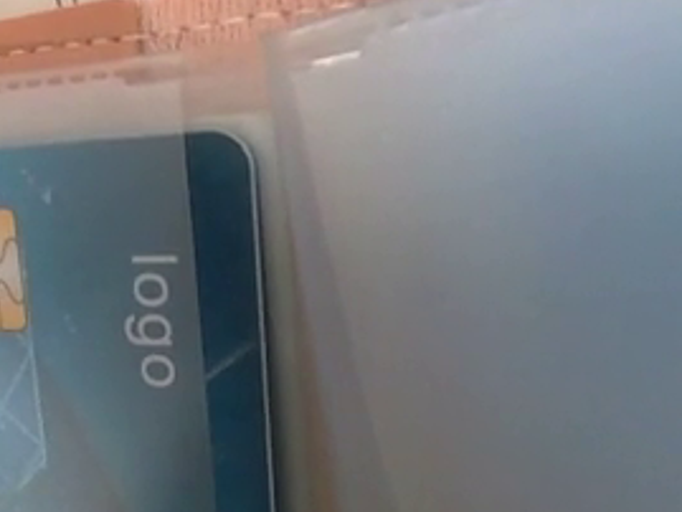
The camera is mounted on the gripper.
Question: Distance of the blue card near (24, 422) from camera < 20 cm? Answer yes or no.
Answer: yes

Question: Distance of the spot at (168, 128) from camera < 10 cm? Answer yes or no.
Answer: yes

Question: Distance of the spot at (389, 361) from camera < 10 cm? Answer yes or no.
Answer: yes

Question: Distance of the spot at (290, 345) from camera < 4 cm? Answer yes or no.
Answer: no

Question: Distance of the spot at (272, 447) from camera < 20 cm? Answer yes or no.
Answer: yes

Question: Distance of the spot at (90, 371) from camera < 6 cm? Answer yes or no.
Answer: no

